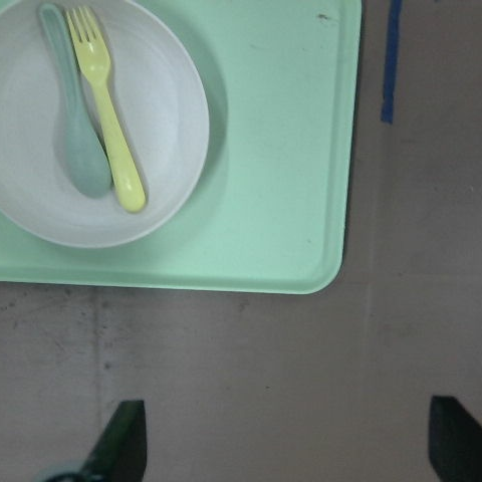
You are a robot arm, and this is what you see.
Does the TCP fall short of the grey-green spoon after 530 millimetres along its heading?
no
Does the TCP fall short of the fork seen at 88,40 after 340 millimetres along its heading?
no
Is the grey-green spoon on the left or right of the gripper as seen in the photo? Tell me briefly.
I'm going with left.
Looking through the wrist camera, do I go up or down to face the fork seen at 88,40 head-on? Tell me briefly.
That's a move up.
Am I supposed to move up or down in my camera frame to point at the grey-green spoon? Tell me briefly.
Move up in the image.
Q: lateral offset of the fork seen at 88,40 from the end effector's fingertips. (Unit: mm) Tell me briefly.
It's 139 millimetres left.
